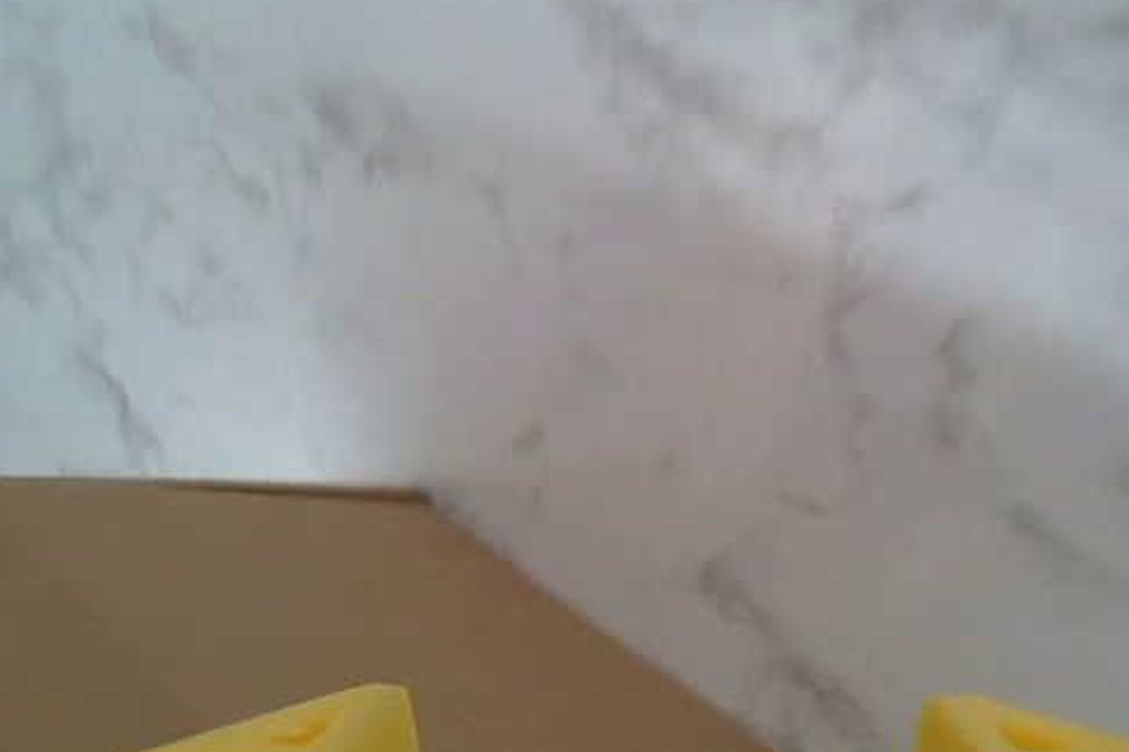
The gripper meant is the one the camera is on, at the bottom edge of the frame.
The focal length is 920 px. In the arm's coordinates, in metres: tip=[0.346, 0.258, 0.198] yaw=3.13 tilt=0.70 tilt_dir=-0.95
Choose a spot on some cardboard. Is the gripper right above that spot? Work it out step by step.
Cardboard: at (105, 620)
Going straight down, the gripper lands at: (966, 579)
Offset right in the picture ≈ -0.150 m
Offset up in the picture ≈ -0.003 m
Picture right, in the arm's axes = (cos(yaw), sin(yaw)) = (cos(3.13), sin(3.13)) = (-1.000, 0.012)
Picture up, in the arm's axes = (-sin(yaw), cos(yaw)) = (-0.012, -1.000)
Move = offset right * picture right + offset up * picture up = -0.150 * (-1.000, 0.012) + (-0.003) * (-0.012, -1.000) = (0.150, 0.001) m
New position = tip + move = (0.346, 0.258) + (0.150, 0.001) = (0.496, 0.259) m
Length of the move = sqrt(0.150^2 + 0.001^2) = 0.150 m
Lined up (within 0.02 m)? 0.150 >= 0.02, so no
